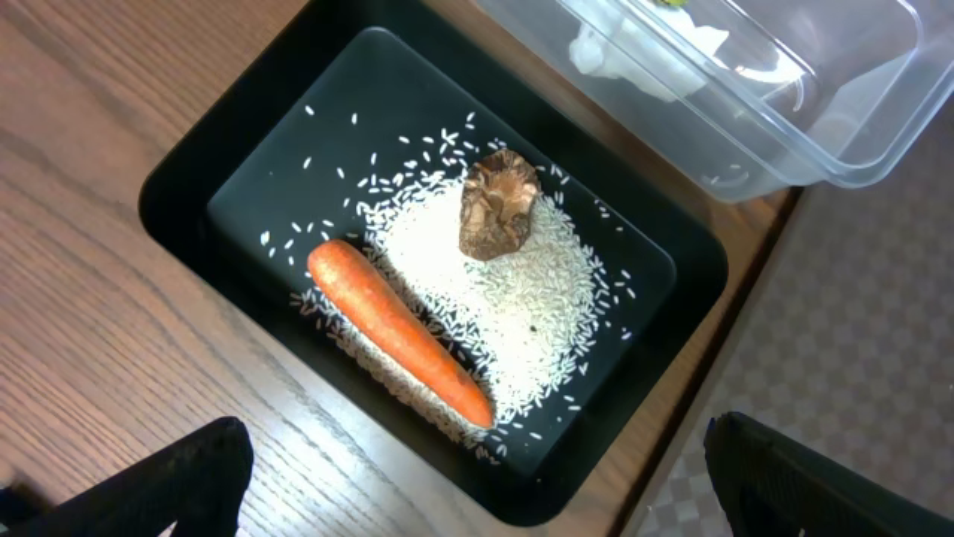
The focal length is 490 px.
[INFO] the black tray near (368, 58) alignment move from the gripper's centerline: Left by 6.8 cm, then up by 5.8 cm
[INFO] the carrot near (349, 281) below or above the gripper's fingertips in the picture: Above
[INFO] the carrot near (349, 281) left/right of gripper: Left
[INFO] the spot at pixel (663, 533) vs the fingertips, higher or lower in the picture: Lower
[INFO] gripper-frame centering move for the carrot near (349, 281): Left by 6.8 cm, then down by 4.4 cm
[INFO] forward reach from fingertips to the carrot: 15.3 cm
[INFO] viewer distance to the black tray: 29.6 cm
